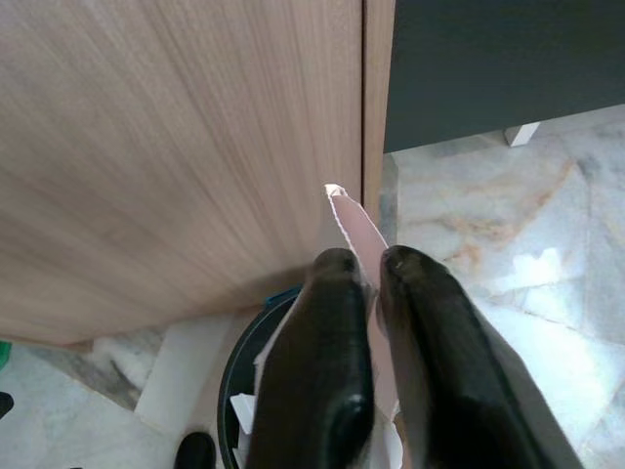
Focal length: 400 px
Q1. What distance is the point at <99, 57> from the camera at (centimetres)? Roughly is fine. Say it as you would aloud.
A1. seventeen centimetres

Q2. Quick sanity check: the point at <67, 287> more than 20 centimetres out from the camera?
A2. yes

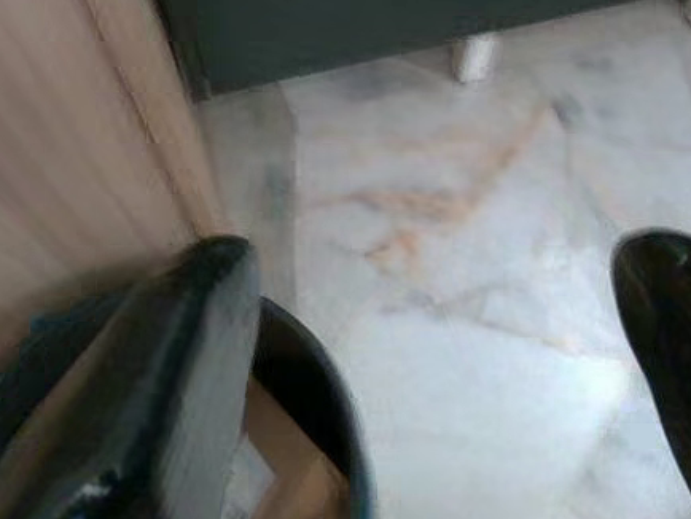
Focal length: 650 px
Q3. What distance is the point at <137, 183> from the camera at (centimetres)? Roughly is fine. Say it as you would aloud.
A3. forty-three centimetres

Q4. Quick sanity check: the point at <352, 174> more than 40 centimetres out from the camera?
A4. yes

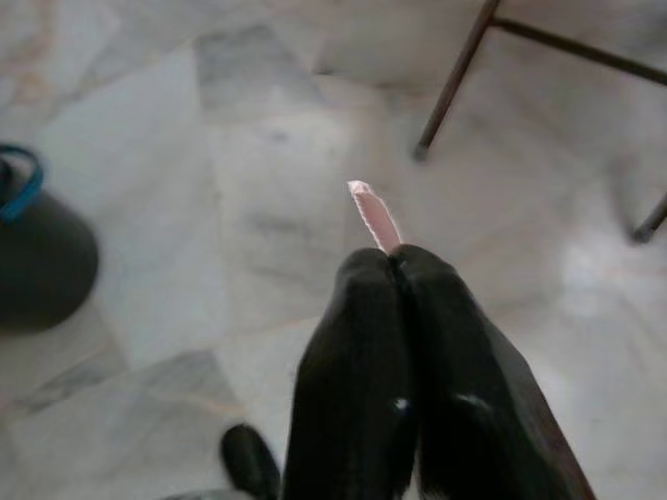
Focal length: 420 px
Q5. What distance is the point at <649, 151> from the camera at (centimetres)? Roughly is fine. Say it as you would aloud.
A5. eighty-five centimetres

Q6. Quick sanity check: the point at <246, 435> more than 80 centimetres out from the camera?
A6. no

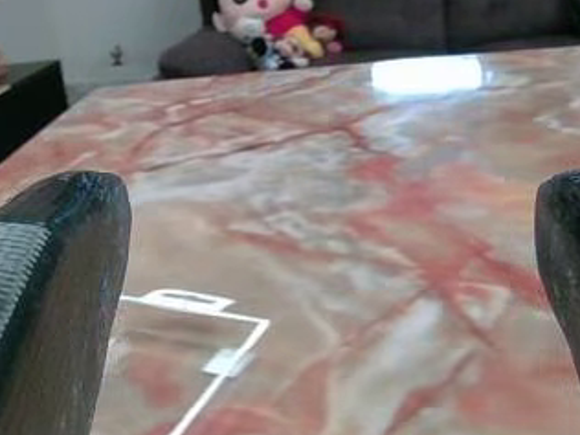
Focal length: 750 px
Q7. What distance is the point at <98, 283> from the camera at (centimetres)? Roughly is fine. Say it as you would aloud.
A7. nine centimetres

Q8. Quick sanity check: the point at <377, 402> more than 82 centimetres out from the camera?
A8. no

